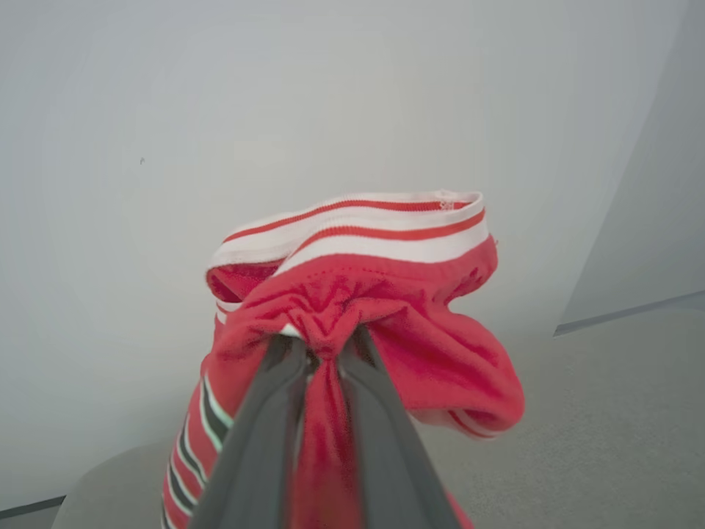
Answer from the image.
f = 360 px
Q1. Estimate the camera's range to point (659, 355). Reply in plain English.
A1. The camera is 60.2 cm from point (659, 355).

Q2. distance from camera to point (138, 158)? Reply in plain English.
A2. Depth: 38.4 cm.

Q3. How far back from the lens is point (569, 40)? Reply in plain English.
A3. Looks like 45.8 cm.

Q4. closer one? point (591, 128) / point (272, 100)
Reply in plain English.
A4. That's point (272, 100).

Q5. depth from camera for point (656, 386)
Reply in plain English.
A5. Depth: 54.2 cm.

